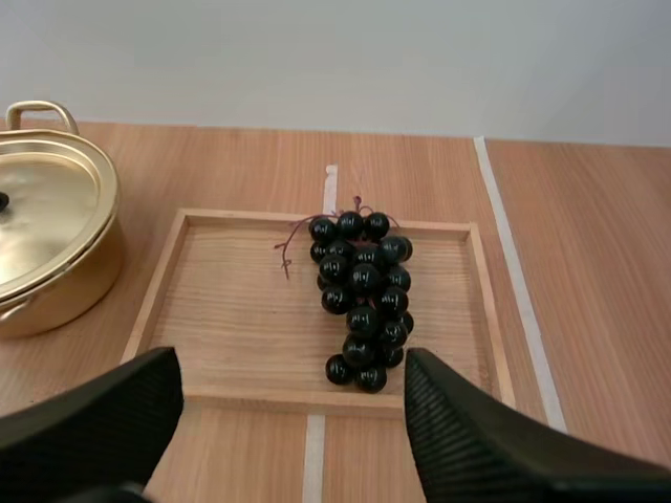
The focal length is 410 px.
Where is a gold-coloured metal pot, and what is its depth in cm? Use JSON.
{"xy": [61, 241], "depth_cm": 27.0}
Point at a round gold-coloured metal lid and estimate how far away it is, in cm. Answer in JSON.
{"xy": [59, 182], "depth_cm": 30.1}
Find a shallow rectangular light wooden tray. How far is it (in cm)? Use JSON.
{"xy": [253, 334], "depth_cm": 30.1}
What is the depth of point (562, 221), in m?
0.387
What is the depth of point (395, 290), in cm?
26.2
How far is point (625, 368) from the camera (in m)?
0.301
